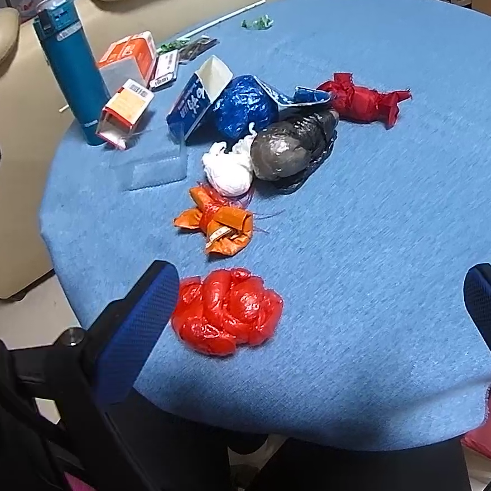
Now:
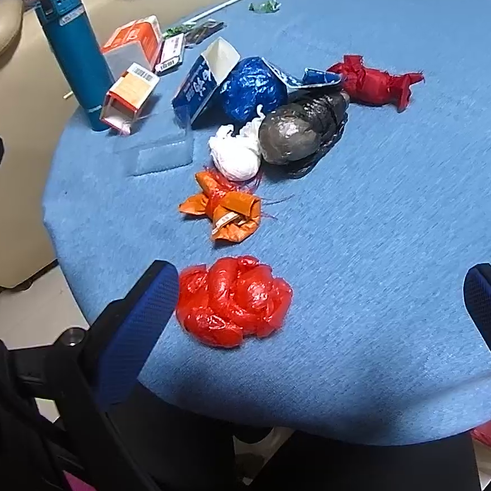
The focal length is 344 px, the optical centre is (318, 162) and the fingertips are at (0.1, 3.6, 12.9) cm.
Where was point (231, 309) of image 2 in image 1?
[224, 319]
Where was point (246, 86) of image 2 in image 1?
[239, 104]
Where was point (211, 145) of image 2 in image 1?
[205, 162]
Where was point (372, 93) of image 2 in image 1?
[361, 110]
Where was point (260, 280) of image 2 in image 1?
[252, 291]
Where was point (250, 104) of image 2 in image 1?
[243, 121]
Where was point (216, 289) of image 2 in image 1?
[210, 300]
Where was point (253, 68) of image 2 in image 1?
[245, 86]
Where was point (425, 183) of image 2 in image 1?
[412, 198]
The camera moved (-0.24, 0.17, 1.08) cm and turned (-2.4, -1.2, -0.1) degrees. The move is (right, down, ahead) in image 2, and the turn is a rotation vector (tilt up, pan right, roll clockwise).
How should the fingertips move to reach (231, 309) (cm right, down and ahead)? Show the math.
Match in image 1: (224, 319)
Lens distortion: too large to triangulate
Depth ≈ 18.3 cm
Right of the camera ≈ -5.1 cm
Down from the camera ≈ 8.6 cm
From the fingertips = (right, down, depth) − fingertips = (-5.1, 8.6, 18.3) − (0.1, 3.6, 12.9) = (-5.2, 5.0, 5.4) cm
Would closing now pinch that exact spot? no
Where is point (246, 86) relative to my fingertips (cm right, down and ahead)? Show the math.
Match in image 1: (239, 104)
Lens distortion: small
With the camera's turn undone = (239, 104) rotated by (2.4, 1.2, 0.1) degrees = (246, 89)
Shift in y = 89 − 86 = 3 px, too small to triangulate
Depth ≈ 32.4 cm
Right of the camera ≈ -7.0 cm
Down from the camera ≈ -7.4 cm
From the fingertips = (right, down, depth) − fingertips = (-7.0, -7.4, 32.4) − (0.1, 3.6, 12.9) = (-7.1, -11.0, 19.5) cm
Would closing now pinch that exact spot? no
